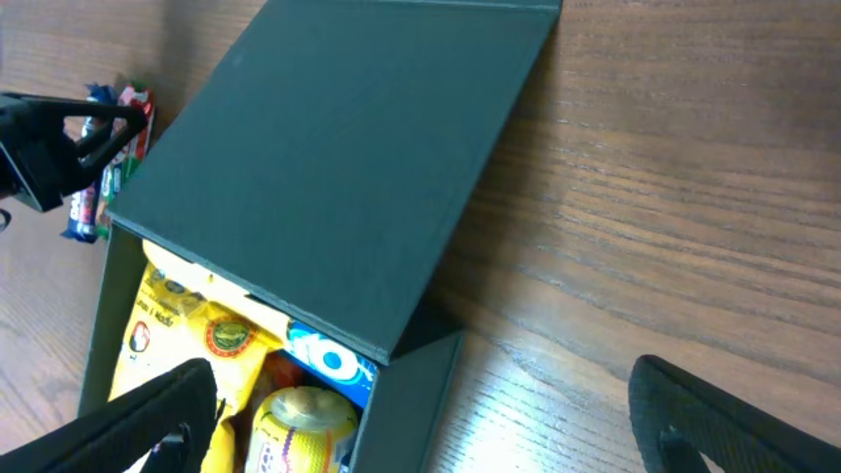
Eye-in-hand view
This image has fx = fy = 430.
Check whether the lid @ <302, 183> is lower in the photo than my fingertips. no
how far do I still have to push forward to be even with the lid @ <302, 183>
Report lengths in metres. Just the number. 0.124
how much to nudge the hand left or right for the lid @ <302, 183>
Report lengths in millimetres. left 55
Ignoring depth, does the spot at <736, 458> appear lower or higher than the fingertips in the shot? lower
